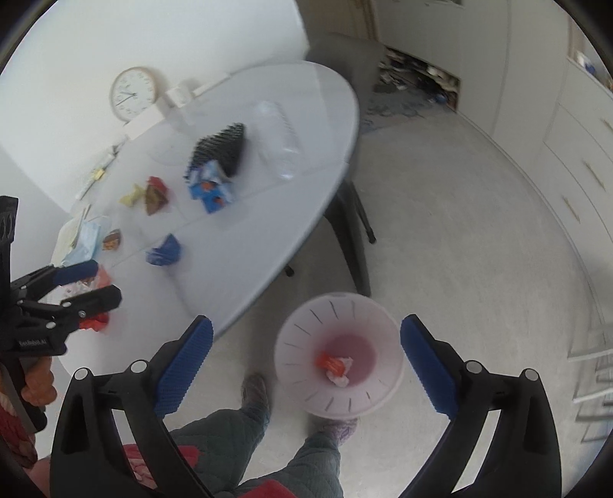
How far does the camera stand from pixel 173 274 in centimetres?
30.3

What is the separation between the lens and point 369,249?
1.039 m

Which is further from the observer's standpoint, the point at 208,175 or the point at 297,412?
the point at 297,412

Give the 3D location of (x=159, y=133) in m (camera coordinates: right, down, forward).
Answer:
(-0.496, -0.402, 0.615)

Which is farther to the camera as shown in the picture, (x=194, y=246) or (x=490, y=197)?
(x=490, y=197)

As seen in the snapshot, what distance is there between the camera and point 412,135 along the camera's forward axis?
133.0 cm

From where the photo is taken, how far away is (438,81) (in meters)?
1.321

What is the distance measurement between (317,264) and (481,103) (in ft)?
5.236

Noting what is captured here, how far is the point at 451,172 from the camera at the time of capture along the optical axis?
113.1 centimetres

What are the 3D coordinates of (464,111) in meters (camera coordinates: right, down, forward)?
(1.217, -1.077, 1.260)

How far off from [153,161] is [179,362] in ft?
2.106

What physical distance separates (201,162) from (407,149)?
4.324ft

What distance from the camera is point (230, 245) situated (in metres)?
0.299

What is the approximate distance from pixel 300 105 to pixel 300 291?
2.511ft

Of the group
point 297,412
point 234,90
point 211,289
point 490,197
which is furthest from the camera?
point 490,197

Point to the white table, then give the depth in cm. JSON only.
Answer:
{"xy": [267, 184], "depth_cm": 33.6}

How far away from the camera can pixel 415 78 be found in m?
1.611

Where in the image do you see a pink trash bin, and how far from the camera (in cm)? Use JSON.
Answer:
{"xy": [339, 354], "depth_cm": 58.5}

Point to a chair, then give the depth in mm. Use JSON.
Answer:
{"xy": [348, 214], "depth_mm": 478}

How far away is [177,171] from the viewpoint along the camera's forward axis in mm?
436
